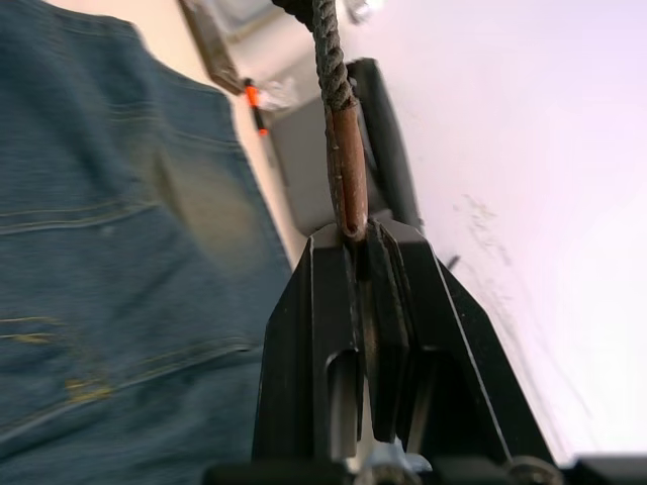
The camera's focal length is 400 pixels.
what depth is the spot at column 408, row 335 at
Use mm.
62
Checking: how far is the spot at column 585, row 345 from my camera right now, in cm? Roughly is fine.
56
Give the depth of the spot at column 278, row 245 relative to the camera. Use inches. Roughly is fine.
19
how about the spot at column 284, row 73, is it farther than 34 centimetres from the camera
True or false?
True.
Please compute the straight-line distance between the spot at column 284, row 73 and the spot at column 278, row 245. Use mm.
276
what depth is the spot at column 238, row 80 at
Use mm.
578
